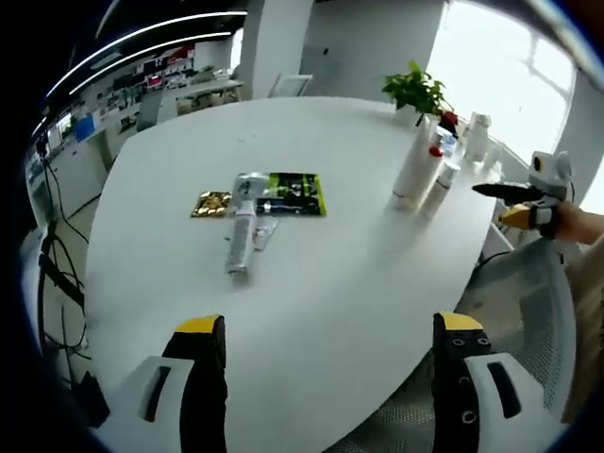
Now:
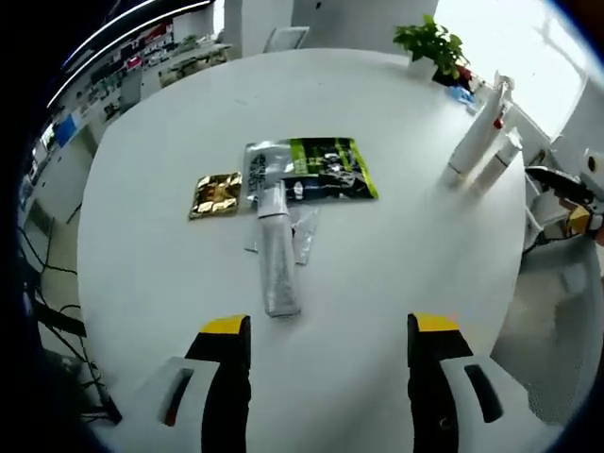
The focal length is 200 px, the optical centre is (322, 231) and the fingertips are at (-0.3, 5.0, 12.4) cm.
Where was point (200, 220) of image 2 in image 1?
[198, 218]
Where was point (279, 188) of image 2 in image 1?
[253, 201]
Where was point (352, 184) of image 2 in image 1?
[307, 205]
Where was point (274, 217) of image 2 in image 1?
[244, 216]
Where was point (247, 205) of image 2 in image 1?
[232, 212]
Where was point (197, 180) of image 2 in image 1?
[200, 193]
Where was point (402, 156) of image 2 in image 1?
[357, 188]
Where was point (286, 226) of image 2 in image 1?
[251, 223]
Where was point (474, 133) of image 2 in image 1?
[410, 162]
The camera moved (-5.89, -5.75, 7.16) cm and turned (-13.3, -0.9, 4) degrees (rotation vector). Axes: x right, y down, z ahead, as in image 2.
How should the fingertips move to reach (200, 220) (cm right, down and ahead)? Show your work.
Match in image 1: (198, 218)
Lens distortion: large, but it has little effect on this depth
Corrected for the turn = (198, 218) rotated by (13.3, 0.9, -4) degrees = (195, 179)
Disparity in y = 179 - 220 = -41 px
Pixels from centre = 179 - 231 = -52 px
Depth = (focal length × move down - pixels from centre × move ahead) / disparity = (200 × (-5.75) - (-52) × 7.16) / (-41) = (-1150 - (-372.32)) / (-41) = -777.68 / (-41) = 19.0 cm
Right of the camera ≈ -13.3 cm
Down from the camera ≈ -1.3 cm
From the fingertips = (right, down, depth) - fingertips = (-13.3, -1.3, 19.0) - (-0.3, 5.0, 12.4) = (-13.0, -6.3, 6.6) cm
Is that point where the fingertips would close? no
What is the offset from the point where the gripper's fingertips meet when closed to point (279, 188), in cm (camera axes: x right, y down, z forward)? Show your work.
Match in image 1: (253, 201)
Lens distortion: small
Corrected for the turn = (253, 201) rotated by (13.3, 0.9, -4) degrees = (249, 156)
Disparity in y = 156 - 188 = -32 px
Pixels from centre = 156 - 231 = -75 px
Depth = (focal length × move down - pixels from centre × move ahead) / disparity = (200 × (-5.75) - (-75) × 7.16) / (-32) = (-1150 - (-537)) / (-32) = -613 / (-32) = 19.2 cm
Right of the camera ≈ -4.2 cm
Down from the camera ≈ -4.3 cm
From the fingertips = (right, down, depth) - fingertips = (-4.2, -4.3, 19.2) - (-0.3, 5.0, 12.4) = (-3.9, -9.3, 6.8) cm
Is that point where the fingertips would close? no
